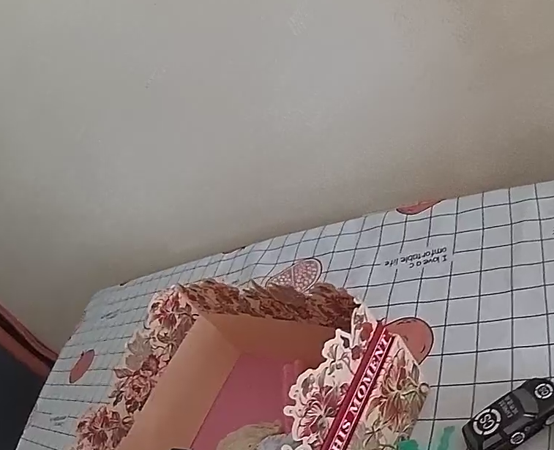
1. Estimate how far point [279, 38] lies from point [91, 328] in the physical scene. I need it in inches. Write numbers in words.
twenty-four inches
2. For this image, determine the depth of point [395, 112]. I need it in inches. Write numbers in words.
twenty inches
3. Check if point [474, 28] is closer to camera than point [505, 295]. Yes or no?
no
4. How far is point [124, 222] from me, looking through this camera? I need it in inches. Write numbers in words.
thirty-three inches
5. Please identify which of point [413, 148] and point [91, 328] is nearest the camera.
point [413, 148]
6. Is the gap between the camera and point [279, 38] smaller than 9 inches? Yes or no?
no
7. How distant is point [395, 112] from point [474, 28]? I need it in inches. Write numbers in words.
five inches
